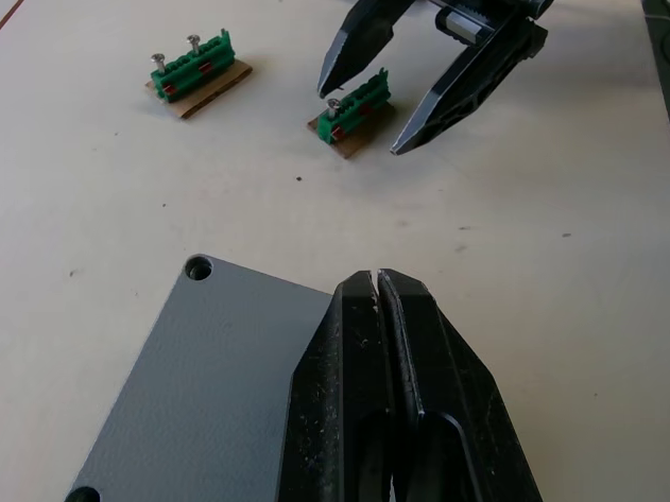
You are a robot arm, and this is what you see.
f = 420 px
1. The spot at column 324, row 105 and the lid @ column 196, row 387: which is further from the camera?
The spot at column 324, row 105
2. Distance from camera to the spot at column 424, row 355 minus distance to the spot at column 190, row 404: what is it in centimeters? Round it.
-3 cm
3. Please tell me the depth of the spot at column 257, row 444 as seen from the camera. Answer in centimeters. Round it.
10 cm
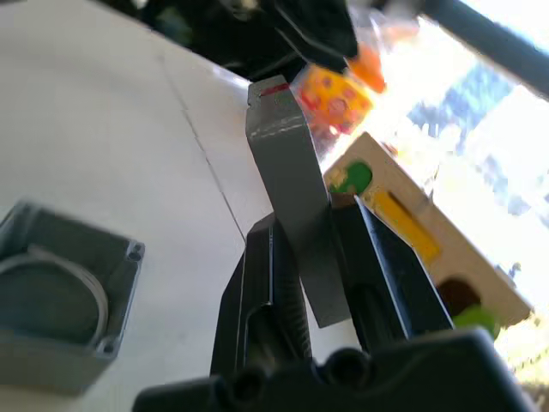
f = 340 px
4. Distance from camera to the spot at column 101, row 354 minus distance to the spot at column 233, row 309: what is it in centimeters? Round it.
9 cm
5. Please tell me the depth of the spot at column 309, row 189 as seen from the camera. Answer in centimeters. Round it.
8 cm
